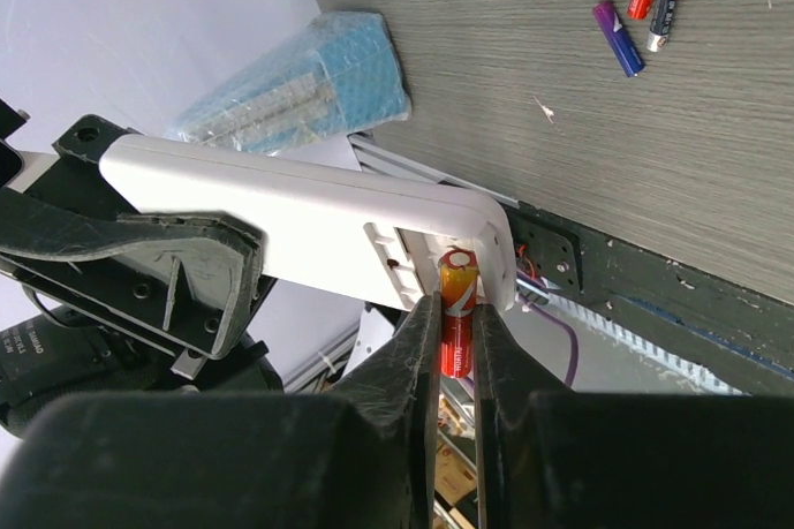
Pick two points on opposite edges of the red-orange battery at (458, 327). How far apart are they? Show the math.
Actual span: about 3.5 cm
Edge pixels: (458, 249), (458, 377)
Span in pixels = 377 - 249 = 128 px
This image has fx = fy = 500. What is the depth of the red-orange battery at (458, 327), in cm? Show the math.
Depth = focal length * actual span / span in pixels = 500 * 3.5 / 128 = 13.7 cm
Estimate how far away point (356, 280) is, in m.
0.16
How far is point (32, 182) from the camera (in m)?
0.20
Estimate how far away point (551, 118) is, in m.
0.37
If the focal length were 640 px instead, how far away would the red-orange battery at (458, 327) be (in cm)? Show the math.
Depth = focal length * actual span / span in pixels = 640 * 3.5 / 128 = 17.5 cm
